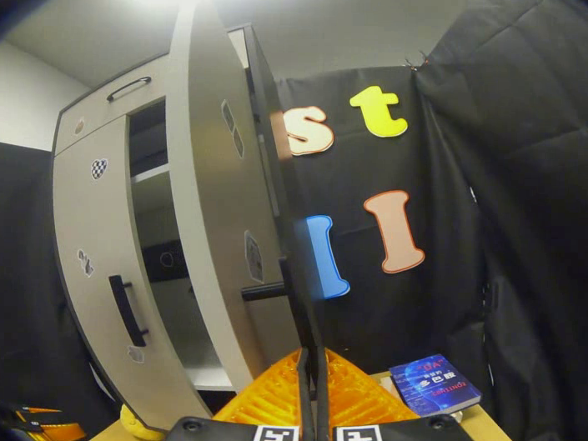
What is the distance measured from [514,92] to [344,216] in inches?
27.83

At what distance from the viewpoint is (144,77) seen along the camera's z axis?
403mm

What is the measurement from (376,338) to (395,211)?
1.735 feet

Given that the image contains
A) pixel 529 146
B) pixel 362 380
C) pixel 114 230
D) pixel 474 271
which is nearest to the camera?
pixel 362 380

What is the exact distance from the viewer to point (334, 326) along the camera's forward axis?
857 millimetres

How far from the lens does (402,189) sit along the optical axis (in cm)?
89.9

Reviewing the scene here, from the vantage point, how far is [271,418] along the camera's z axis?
70 millimetres

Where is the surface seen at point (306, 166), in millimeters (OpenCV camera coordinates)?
(42, -215, 915)

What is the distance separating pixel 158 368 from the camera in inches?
14.97

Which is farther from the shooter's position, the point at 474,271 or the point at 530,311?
the point at 474,271

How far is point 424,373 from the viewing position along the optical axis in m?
0.55

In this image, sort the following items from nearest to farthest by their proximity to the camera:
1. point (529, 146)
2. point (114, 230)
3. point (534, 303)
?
point (114, 230), point (529, 146), point (534, 303)

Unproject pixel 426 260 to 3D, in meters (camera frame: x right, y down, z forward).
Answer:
(0.479, 0.160, 0.872)

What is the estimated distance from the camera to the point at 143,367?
38.4cm

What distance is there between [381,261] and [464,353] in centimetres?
56.5

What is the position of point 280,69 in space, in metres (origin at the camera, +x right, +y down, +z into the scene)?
(-0.071, -0.750, 0.996)

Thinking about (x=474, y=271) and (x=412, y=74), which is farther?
(x=412, y=74)

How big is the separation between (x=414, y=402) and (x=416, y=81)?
1318mm

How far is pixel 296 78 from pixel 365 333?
1164 millimetres

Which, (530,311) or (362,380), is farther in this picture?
(530,311)

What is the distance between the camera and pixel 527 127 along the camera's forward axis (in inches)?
17.27

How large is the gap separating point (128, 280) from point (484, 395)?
1.28 m

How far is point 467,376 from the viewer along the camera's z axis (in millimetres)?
726
